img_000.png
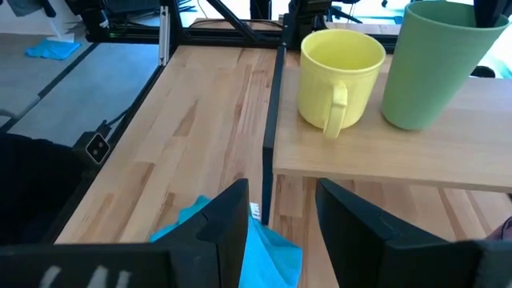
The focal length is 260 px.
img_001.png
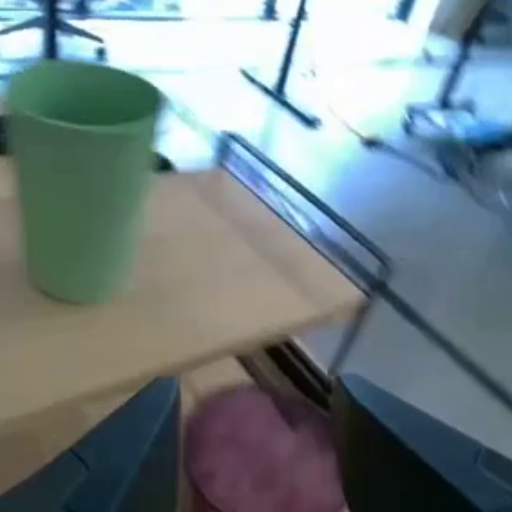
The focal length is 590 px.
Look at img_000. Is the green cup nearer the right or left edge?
right
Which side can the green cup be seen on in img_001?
left
